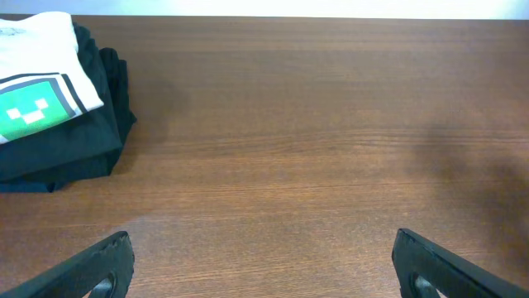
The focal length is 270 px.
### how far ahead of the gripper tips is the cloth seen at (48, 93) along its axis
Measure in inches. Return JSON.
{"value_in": 8.3}

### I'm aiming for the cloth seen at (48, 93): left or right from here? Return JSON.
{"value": "left"}

